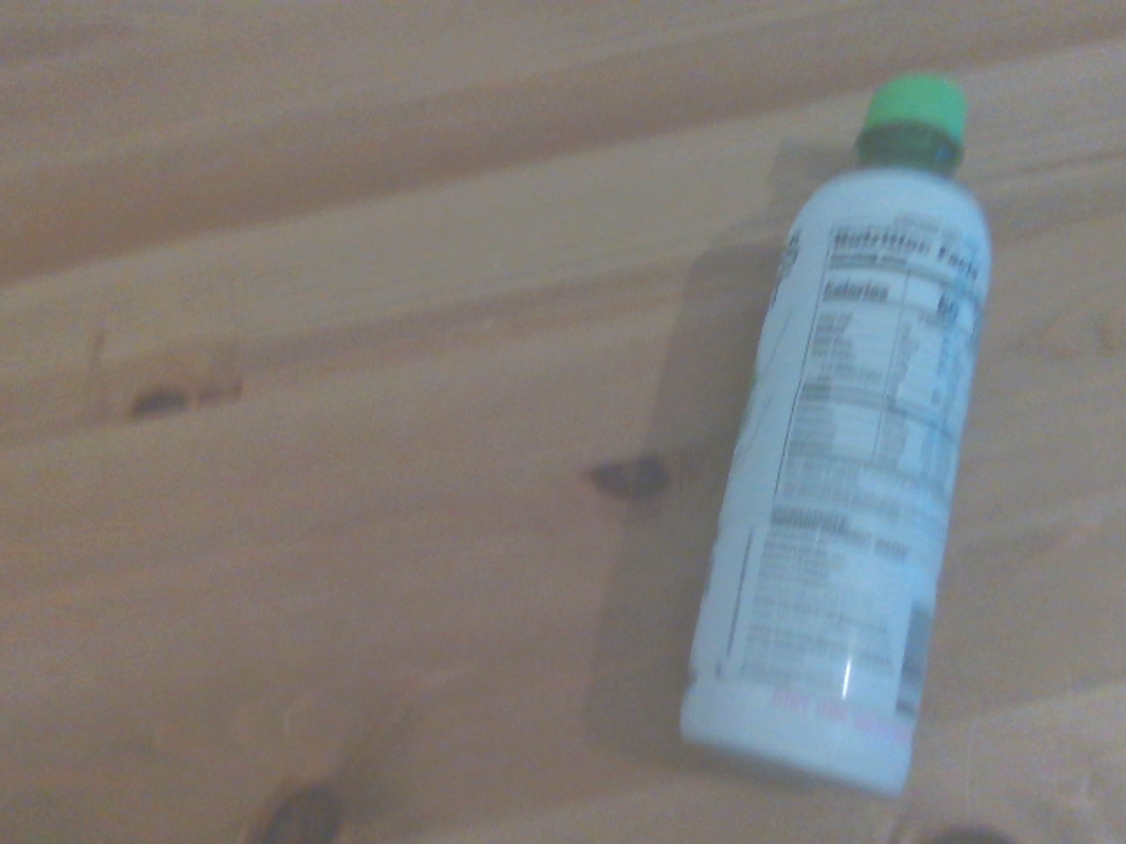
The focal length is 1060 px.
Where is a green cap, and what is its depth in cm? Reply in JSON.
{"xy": [917, 97], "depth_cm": 31.9}
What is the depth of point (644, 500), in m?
0.340
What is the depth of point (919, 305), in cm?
29.2
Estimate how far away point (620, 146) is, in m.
0.372
